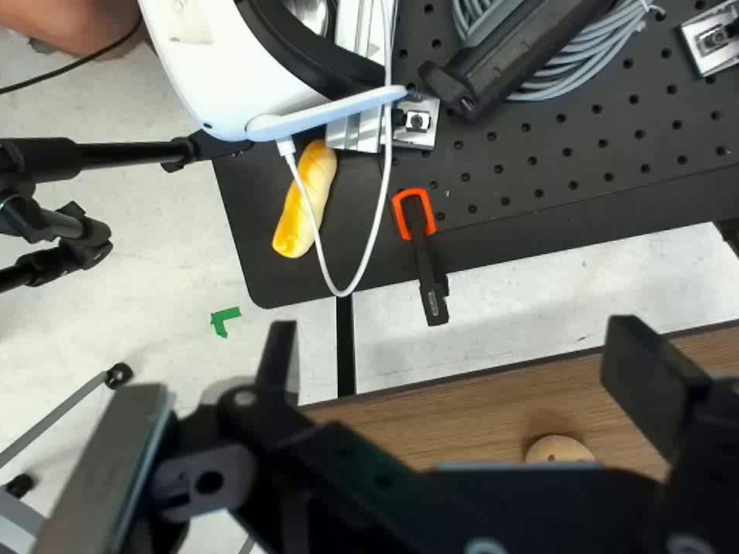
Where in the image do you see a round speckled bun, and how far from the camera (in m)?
(560,448), 0.486 m

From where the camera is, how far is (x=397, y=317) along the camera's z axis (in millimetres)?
1315

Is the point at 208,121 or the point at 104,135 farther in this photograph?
the point at 104,135

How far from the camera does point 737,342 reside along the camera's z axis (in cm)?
46.5

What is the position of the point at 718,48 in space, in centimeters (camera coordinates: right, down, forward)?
(24.6, -16.2, 40.3)

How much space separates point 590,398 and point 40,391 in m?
1.539

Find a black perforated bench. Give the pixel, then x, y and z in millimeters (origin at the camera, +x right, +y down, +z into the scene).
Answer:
(560, 161), at (148, -90, 443)

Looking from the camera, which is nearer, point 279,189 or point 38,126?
point 279,189

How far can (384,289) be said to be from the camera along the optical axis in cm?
130.2

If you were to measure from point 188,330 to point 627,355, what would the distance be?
138.9cm

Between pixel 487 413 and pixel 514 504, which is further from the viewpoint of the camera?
pixel 487 413

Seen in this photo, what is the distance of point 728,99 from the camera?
416 mm

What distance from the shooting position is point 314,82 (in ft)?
1.263

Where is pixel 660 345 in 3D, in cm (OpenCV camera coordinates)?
(7.1, 1.7, 13.9)

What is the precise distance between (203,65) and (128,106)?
1.108 meters

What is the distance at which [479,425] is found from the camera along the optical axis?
51.7 centimetres

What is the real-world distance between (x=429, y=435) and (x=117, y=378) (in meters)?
1.185

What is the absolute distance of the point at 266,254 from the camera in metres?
0.504

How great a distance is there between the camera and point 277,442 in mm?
94
